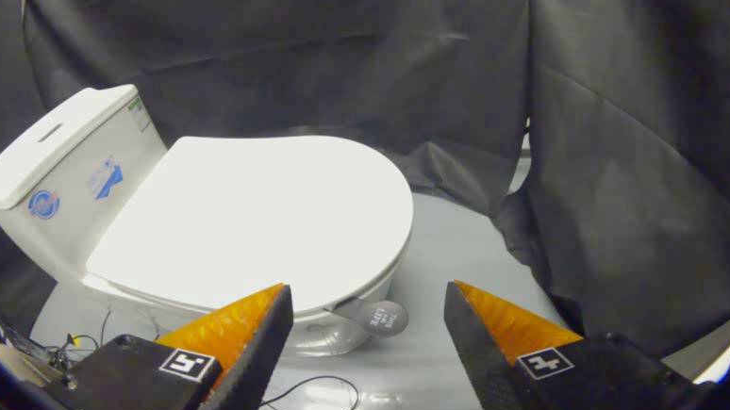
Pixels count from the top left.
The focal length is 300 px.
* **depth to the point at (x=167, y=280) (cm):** 29
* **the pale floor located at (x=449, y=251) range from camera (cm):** 76
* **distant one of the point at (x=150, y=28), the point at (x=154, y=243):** point at (x=150, y=28)
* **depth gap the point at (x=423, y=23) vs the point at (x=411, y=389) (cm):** 33
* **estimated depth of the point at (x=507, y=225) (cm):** 82
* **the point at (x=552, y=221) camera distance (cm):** 62
